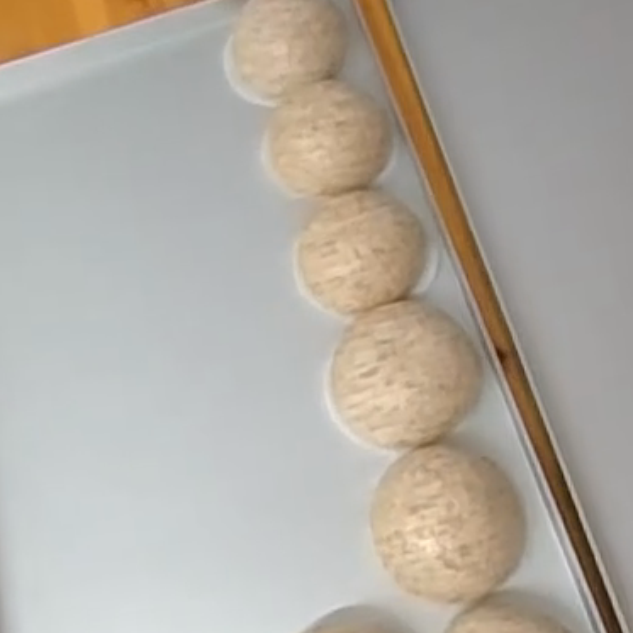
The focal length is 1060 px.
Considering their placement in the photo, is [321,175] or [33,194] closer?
[321,175]

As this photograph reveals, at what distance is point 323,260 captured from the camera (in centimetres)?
69.1

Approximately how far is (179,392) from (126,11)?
317 millimetres

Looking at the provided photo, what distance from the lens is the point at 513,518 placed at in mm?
623

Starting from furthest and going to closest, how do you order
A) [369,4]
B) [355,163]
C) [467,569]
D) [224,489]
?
1. [224,489]
2. [369,4]
3. [355,163]
4. [467,569]

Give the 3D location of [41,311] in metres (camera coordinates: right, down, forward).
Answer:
(-0.227, -0.004, 0.876)

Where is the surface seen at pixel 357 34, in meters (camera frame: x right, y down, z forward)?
(0.031, -0.215, 0.807)

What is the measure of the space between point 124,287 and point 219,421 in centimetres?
13.9

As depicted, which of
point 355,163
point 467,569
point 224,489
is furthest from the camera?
point 224,489

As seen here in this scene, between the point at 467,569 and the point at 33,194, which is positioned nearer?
the point at 467,569

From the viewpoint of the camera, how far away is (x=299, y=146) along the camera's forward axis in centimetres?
72.5

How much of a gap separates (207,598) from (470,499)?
0.382m

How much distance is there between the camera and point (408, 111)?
29.81 inches

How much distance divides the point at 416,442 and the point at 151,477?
13.05 inches

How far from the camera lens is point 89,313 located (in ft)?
2.909

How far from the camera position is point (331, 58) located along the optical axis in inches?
30.81

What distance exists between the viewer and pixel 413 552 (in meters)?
0.606

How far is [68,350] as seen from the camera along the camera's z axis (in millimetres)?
889

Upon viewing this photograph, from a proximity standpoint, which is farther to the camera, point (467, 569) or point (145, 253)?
point (145, 253)

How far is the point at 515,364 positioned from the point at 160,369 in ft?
1.128

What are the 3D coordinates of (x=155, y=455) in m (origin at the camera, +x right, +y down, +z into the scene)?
(-0.138, 0.119, 0.910)

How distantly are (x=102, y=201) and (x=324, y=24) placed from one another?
0.236 metres

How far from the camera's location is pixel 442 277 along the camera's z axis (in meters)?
0.716
